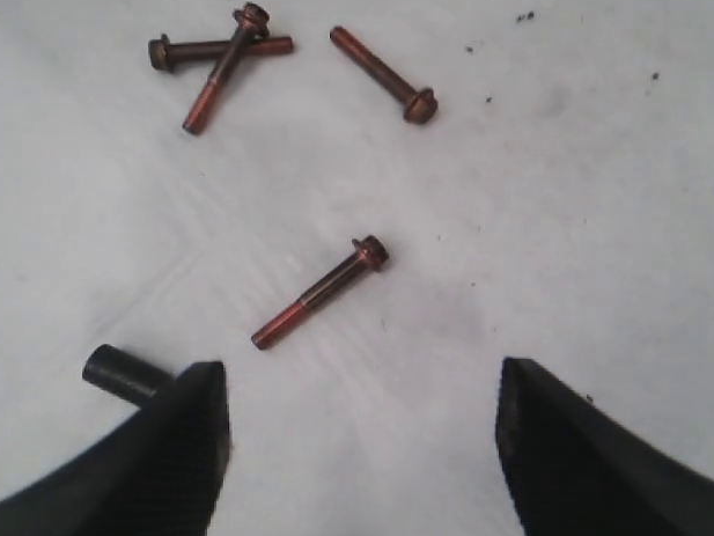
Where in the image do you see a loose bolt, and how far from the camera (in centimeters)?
(322, 291), 26.0 centimeters

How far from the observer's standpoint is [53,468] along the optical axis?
9.86 inches

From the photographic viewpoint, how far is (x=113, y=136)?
0.939 feet

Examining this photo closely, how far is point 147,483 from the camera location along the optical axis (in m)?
0.080

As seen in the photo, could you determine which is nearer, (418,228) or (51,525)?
(51,525)

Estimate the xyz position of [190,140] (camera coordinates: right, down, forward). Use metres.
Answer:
(-0.084, -0.064, 0.286)

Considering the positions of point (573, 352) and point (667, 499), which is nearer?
point (667, 499)

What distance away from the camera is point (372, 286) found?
269 mm

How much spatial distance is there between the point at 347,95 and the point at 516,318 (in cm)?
14.1

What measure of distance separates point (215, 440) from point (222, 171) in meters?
0.195

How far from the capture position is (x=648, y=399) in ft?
0.850

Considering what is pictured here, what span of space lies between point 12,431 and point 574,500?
0.250 meters

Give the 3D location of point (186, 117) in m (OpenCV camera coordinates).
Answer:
(-0.086, -0.076, 0.286)

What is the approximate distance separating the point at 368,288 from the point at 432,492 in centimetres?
9.2

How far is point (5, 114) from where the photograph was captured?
28.8cm

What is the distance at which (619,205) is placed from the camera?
282 millimetres

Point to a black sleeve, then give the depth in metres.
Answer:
(115, 372), 0.245 metres

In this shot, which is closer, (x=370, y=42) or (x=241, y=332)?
(x=241, y=332)

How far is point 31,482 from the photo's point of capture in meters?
0.249
